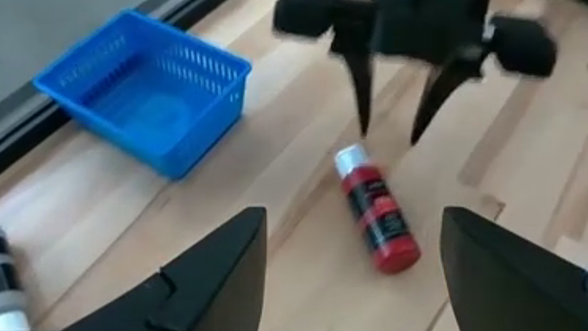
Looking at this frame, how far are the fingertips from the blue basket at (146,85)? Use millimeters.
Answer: 417 millimeters
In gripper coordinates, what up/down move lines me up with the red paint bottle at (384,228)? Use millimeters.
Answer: down 124 millimeters
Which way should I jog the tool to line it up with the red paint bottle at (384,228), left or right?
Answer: right
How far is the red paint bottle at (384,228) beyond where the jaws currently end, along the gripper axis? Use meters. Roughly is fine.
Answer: 0.21 meters
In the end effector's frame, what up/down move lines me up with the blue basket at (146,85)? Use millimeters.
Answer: down 63 millimeters
